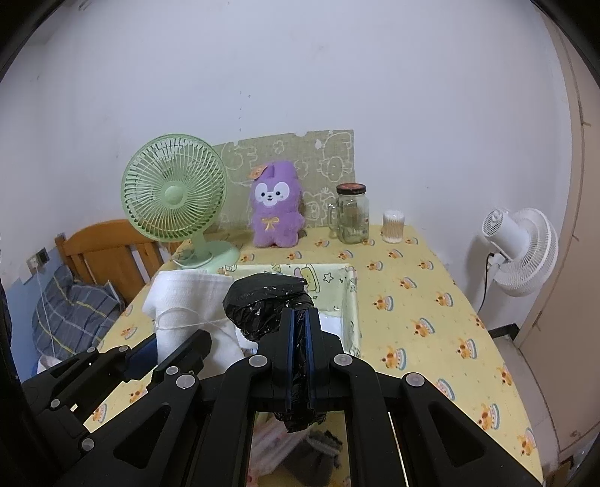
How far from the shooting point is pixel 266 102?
1.673 ft

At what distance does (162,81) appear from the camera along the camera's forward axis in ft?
1.504

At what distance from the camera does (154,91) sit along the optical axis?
47.4cm

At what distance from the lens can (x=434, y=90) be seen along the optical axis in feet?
1.448

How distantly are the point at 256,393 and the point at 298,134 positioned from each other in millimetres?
610

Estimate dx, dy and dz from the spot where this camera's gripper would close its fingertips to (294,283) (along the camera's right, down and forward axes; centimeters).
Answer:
(-0.3, -2.0, 1.7)

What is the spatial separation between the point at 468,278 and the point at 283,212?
75.1 cm

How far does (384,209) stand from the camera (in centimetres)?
63.5

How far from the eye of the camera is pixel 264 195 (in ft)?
1.833

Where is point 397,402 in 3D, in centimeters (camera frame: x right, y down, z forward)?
(3.4, 5.0, 6.2)

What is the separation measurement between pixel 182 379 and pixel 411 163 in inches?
26.96

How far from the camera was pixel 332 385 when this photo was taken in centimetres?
7.0

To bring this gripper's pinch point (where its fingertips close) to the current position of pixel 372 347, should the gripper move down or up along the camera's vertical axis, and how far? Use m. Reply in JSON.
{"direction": "down", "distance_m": 0.090}

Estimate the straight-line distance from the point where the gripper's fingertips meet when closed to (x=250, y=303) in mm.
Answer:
31

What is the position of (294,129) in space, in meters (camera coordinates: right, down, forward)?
(-0.010, -0.335, 0.546)

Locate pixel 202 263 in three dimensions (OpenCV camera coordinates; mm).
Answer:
(-227, 16, 513)

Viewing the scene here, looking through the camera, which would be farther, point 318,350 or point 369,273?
point 369,273

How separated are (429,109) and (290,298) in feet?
2.184

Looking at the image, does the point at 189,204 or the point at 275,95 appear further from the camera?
the point at 275,95

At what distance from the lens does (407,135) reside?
20.52 inches

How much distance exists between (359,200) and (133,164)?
1.594ft

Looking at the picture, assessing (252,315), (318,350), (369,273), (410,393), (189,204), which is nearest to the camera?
(410,393)

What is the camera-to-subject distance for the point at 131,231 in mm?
690

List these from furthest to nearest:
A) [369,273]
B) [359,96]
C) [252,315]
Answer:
[359,96] > [369,273] > [252,315]

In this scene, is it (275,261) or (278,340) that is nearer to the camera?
(278,340)

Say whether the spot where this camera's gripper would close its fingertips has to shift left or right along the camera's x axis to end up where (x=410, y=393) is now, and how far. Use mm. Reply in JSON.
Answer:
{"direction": "right", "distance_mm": 35}

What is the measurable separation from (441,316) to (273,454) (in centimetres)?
31.6
